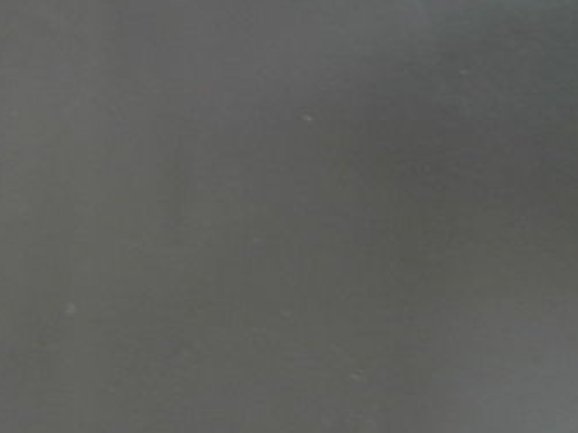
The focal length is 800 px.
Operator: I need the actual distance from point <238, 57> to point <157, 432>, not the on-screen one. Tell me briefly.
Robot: Around 5.9 inches.
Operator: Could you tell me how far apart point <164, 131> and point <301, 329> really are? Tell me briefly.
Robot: Straight line: 3.7 inches.
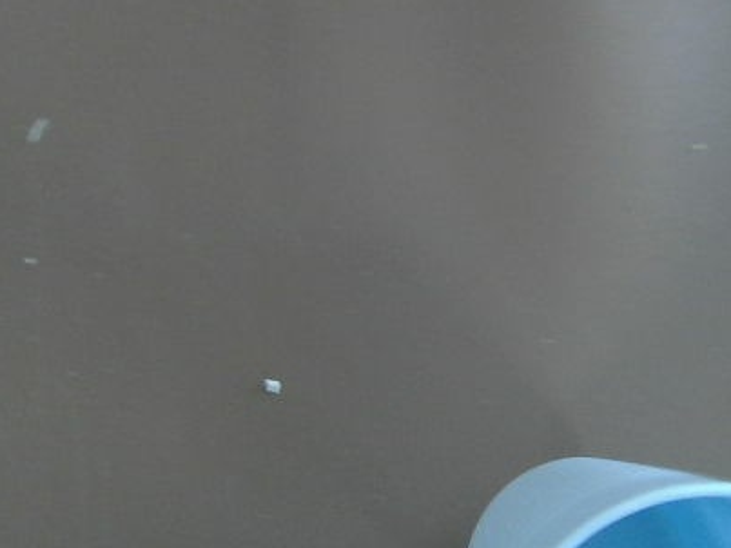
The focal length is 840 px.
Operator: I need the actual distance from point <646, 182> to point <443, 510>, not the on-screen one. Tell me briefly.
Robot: Around 4.5 inches.
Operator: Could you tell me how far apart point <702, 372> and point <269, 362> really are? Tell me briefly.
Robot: Straight line: 5.0 inches.
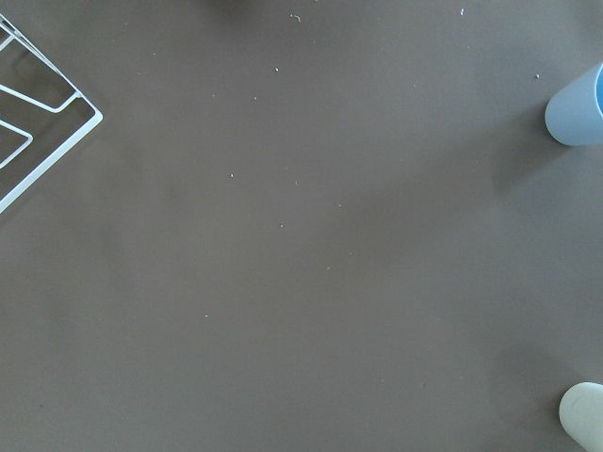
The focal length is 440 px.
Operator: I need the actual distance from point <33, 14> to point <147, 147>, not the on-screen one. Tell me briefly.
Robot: Around 6.4 inches.
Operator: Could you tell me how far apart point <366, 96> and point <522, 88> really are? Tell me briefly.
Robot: Straight line: 6.3 inches.
